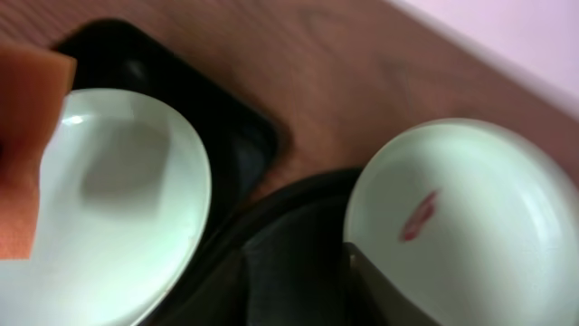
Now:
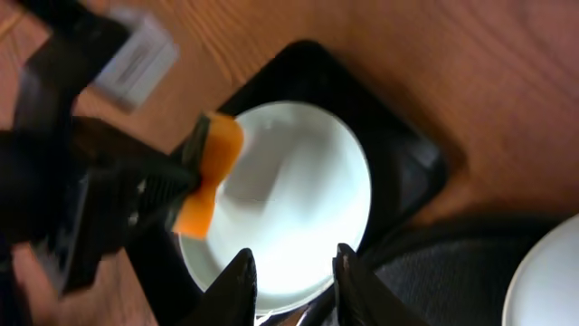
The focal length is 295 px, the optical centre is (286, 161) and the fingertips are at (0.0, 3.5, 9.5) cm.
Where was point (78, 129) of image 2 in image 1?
out of view
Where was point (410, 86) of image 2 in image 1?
[233, 76]
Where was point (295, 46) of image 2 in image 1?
[98, 25]
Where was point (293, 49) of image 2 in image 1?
[95, 28]
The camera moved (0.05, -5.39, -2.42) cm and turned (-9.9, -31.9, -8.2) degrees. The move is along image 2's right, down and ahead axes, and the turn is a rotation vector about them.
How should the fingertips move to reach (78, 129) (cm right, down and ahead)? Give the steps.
Same point in image 1: out of view, so can't triangulate
Estimated depth ~ 15.6 cm
Right of the camera ~ -11.2 cm
Down from the camera ~ -1.8 cm
Offset = (right, down, depth) - fingertips = (-11.2, -1.8, 15.6) - (0.0, 3.5, 9.5) = (-11.2, -5.3, 6.1) cm
Between the fingers? no
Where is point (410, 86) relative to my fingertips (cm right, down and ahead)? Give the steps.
Same point in image 1: (233, 76)
Lens distortion: small
With the camera's turn undone = (233, 76) rotated by (9.9, 31.9, 8.2) degrees = (425, 12)
Parallax in y = 12 - 86 = -74 px
Pixels from centre = 12 - 161 = -149 px
Depth = (focal length * move down - pixels from centre * move ahead) / parallax = (295 * (-5.39) - (-149) * (-2.42)) / (-74) = (-1590.05 - 360.58) / (-74) = -1950.63 / (-74) = 26.4 cm
Right of the camera = (x - centre x) * depth / focal length = (410 - 286) * 26.4 / 295 = 11.1 cm
Down from the camera = (y - centre y) * depth / focal length = (86 - 161) * 26.4 / 295 = -6.7 cm
Offset = (right, down, depth) - fingertips = (11.1, -6.7, 26.4) - (0.0, 3.5, 9.5) = (11.1, -10.2, 16.9) cm
Between the fingers? no
